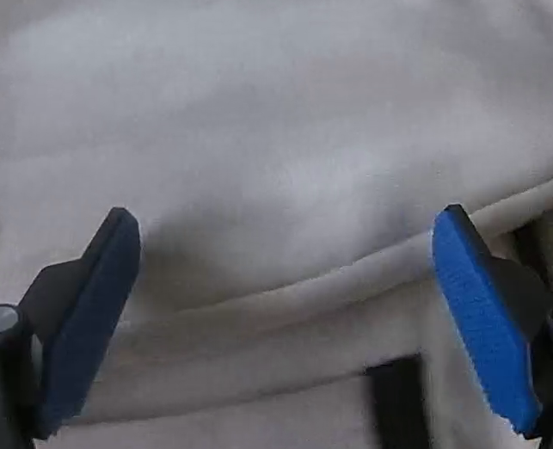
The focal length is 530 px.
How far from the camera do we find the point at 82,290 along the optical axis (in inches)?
3.46

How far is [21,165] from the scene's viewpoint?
0.399ft

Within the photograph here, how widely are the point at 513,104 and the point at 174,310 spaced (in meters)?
0.103

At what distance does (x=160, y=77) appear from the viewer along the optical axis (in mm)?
129

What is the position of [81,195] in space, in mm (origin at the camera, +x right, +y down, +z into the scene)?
(-47, -5, 121)

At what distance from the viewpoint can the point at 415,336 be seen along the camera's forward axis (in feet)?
0.424

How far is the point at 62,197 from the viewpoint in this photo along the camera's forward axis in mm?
121

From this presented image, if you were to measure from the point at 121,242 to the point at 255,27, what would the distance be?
6.9 centimetres

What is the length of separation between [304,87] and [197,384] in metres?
0.079

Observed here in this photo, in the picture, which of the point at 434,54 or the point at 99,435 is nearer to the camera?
the point at 99,435

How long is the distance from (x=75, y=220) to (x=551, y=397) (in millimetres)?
105

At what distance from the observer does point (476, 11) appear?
14.4 cm

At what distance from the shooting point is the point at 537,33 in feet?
0.468

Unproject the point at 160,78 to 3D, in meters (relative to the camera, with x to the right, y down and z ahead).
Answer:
(-0.030, -0.037, 0.129)

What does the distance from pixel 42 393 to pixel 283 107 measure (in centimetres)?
9.0

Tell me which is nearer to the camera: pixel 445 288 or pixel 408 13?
pixel 445 288

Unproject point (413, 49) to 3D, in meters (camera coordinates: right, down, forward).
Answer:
(0.039, -0.048, 0.138)

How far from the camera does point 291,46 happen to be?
13.4 cm

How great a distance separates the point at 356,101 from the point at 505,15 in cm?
6.2

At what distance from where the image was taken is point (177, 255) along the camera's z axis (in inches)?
4.72
